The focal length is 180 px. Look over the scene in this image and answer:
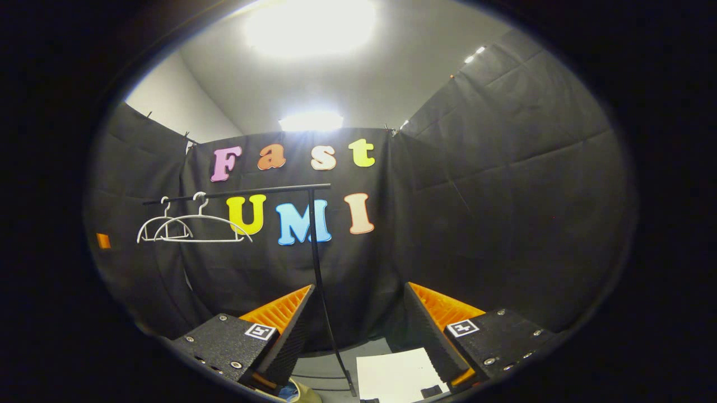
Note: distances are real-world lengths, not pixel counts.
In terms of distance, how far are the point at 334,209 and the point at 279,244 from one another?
0.466 meters

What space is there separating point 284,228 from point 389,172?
888 millimetres

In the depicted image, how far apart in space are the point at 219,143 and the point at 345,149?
114.9 centimetres

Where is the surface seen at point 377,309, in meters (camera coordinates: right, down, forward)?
(0.137, 0.894, 1.144)

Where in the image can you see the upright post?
(319, 279)

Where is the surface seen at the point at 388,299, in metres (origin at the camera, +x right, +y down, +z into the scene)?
(0.215, 0.789, 1.159)

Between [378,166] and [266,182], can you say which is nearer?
[266,182]

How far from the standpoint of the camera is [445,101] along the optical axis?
67.6 cm

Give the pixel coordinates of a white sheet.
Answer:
(395, 380)

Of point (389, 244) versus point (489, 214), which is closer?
point (489, 214)

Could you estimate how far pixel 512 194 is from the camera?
1.403 feet

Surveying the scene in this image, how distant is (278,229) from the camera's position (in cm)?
110.9

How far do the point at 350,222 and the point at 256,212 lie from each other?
685 mm

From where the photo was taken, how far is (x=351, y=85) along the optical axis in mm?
2143

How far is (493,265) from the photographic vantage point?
485 mm

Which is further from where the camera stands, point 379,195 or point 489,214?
point 379,195

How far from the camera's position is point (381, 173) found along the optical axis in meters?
1.335

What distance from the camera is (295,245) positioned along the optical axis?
1100 mm

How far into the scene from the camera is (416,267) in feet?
3.355
